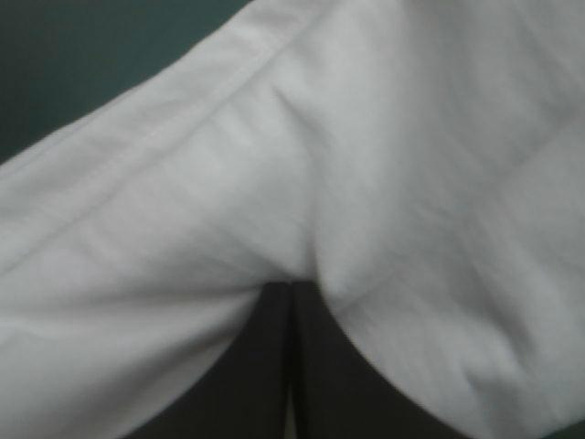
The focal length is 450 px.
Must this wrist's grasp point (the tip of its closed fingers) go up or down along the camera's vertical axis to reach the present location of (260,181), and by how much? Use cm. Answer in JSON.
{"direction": "up", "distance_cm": 3.5}

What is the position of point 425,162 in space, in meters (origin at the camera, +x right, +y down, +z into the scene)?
(0.037, -0.009, 0.123)

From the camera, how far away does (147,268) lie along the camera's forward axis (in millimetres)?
110

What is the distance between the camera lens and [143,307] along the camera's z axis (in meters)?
0.112

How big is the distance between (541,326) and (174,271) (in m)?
0.102

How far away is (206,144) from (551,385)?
4.62 inches

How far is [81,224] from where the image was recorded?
111mm

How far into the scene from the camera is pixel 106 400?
0.110 metres

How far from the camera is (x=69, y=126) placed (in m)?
0.111

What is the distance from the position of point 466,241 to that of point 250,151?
66 millimetres

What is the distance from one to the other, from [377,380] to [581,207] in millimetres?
94

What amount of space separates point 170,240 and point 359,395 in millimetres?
60

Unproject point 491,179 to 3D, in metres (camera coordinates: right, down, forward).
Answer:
(0.057, -0.005, 0.129)

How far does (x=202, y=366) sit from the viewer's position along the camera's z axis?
117 millimetres

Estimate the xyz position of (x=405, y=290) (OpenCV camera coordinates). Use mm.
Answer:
(33, 26, 127)

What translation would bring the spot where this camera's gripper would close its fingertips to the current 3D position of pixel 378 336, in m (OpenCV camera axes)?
(0.023, 0.007, 0.006)

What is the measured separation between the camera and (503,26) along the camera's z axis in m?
0.128

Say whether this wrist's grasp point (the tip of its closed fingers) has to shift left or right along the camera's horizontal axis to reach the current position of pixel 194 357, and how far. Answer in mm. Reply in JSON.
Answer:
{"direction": "left", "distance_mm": 26}

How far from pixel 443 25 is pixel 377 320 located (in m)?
0.083

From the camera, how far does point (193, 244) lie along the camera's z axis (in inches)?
4.34

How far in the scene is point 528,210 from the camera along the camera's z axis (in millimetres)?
129

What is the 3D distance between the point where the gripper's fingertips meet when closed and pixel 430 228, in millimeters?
44
